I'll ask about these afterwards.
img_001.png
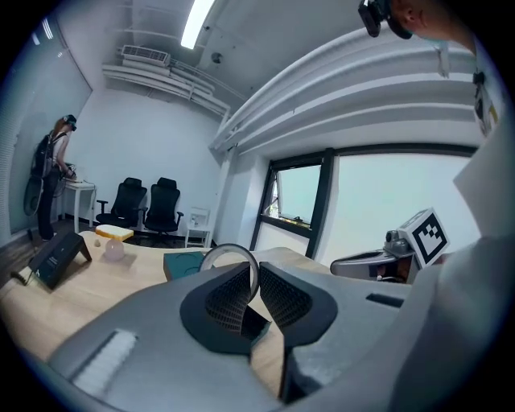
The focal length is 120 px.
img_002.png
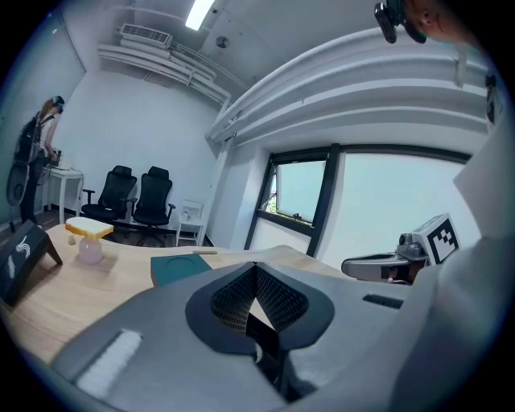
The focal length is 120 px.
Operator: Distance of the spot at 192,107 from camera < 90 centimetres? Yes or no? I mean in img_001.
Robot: no
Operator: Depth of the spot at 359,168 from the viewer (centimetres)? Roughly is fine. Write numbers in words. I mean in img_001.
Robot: ninety-three centimetres
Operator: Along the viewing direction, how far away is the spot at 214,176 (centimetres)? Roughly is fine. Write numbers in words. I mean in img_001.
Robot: two hundred forty-eight centimetres
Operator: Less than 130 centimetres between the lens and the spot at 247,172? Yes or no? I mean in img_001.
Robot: no
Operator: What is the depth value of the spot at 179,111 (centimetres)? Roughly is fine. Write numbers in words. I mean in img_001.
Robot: one hundred eighty-three centimetres
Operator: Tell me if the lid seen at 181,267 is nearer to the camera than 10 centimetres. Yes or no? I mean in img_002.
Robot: no
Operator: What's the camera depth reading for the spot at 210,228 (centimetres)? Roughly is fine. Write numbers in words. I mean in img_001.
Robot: two hundred eleven centimetres
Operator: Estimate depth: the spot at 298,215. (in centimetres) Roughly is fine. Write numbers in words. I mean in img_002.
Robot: one hundred sixty-two centimetres
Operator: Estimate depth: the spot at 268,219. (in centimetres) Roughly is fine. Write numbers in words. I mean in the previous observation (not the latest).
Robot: one hundred seventy centimetres
